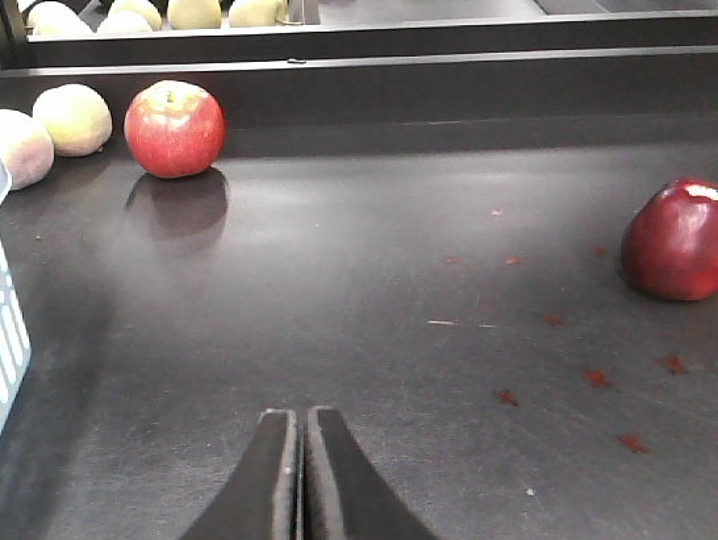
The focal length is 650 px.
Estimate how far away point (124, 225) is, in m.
0.626
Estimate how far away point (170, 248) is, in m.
0.591
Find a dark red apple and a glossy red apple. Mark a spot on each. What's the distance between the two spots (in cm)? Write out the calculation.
Dark red apple: pixel (672, 240), depth ≈ 46.4 cm
Glossy red apple: pixel (175, 128), depth ≈ 64.5 cm
Gap in the image plane ≈ 40.4 cm
Depth gap = 64.5 − 46.4 = 18.1 cm
Distance = √(gap in the image plane² + depth gap²) = √(40.4² + 18.1²) = 44.3 cm
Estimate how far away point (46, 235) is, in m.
0.615
